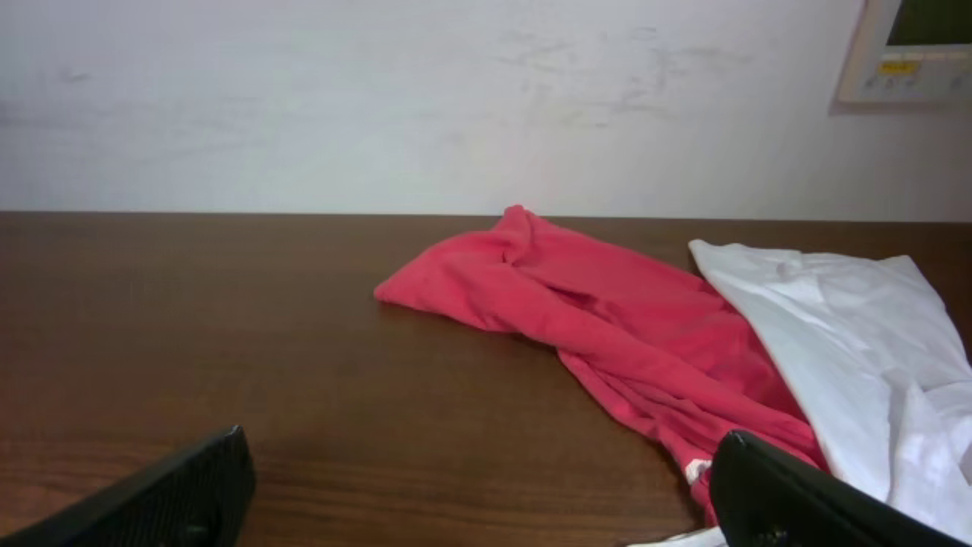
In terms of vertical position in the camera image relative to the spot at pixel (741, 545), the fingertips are further up.
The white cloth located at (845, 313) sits 443 mm from the gripper's fingertips.
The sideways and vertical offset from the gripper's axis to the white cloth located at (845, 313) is 306 mm right and 133 mm down.
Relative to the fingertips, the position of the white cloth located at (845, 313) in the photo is higher.
